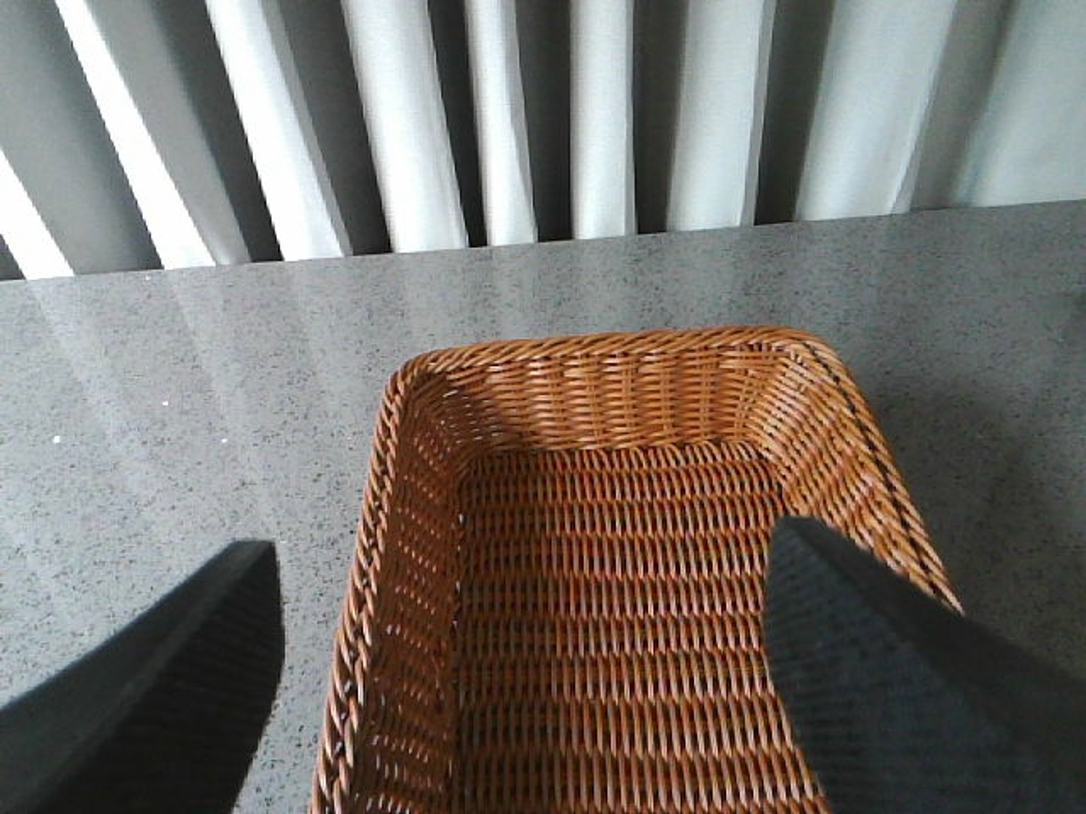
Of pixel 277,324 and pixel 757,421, pixel 277,324 is lower.
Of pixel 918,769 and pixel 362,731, pixel 918,769 is higher.
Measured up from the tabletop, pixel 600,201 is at 1.2 inches.
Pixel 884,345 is 0.0 inches above the tabletop.
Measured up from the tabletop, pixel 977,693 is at 11.4 inches.
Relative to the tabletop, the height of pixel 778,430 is 1.2 inches.
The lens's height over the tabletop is 14.1 inches.
